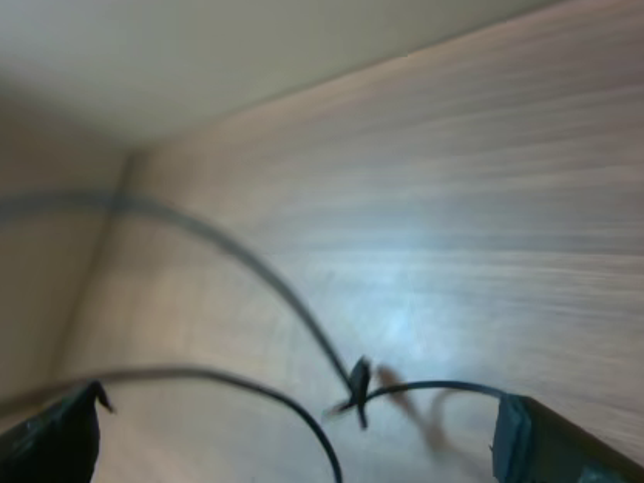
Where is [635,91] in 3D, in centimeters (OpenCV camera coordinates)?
(23.1, -11.1, 37.3)

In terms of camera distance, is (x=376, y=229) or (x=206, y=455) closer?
(x=376, y=229)

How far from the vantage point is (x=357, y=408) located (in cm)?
44.7

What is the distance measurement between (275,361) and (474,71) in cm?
35.8

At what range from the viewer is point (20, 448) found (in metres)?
0.068

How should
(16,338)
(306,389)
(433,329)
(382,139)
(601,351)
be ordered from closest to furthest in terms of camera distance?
1. (601,351)
2. (433,329)
3. (306,389)
4. (382,139)
5. (16,338)

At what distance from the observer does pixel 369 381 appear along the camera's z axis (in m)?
0.447

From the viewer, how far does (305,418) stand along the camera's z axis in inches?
19.13

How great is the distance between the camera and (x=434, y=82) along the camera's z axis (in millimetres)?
518

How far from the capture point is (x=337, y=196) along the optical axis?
563mm

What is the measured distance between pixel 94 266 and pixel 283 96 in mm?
558

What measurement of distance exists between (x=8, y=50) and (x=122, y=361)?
534 millimetres

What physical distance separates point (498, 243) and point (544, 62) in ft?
0.545

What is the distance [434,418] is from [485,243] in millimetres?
147

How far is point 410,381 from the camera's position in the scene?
421mm

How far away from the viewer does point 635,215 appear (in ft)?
1.137

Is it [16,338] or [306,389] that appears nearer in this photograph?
[306,389]

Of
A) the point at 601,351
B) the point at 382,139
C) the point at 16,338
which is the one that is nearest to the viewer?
the point at 601,351

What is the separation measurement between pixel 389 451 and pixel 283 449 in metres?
0.126

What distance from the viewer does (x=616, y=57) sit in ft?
1.286

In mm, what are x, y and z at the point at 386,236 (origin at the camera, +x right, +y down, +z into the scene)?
(63, -5, 492)

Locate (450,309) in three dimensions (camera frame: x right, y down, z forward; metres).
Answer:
(0.106, 0.056, 0.419)

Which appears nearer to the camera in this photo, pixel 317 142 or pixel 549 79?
pixel 549 79
